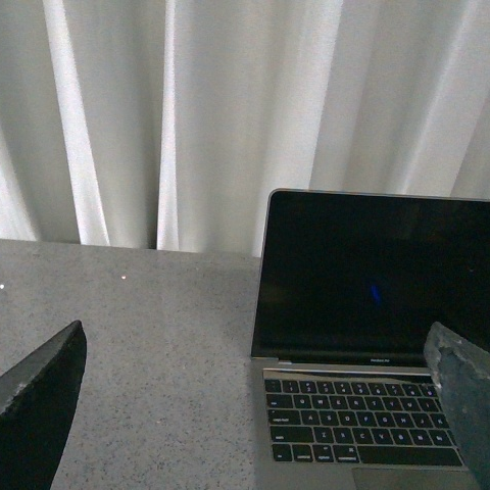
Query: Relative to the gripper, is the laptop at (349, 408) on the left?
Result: no
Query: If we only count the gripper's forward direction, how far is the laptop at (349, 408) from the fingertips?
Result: 7.9 in in the pointing direction.
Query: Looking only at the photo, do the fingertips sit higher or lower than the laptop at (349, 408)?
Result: The fingertips are higher in the photo.
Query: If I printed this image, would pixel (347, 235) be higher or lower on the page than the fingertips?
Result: Pixel (347, 235) is higher in the image.
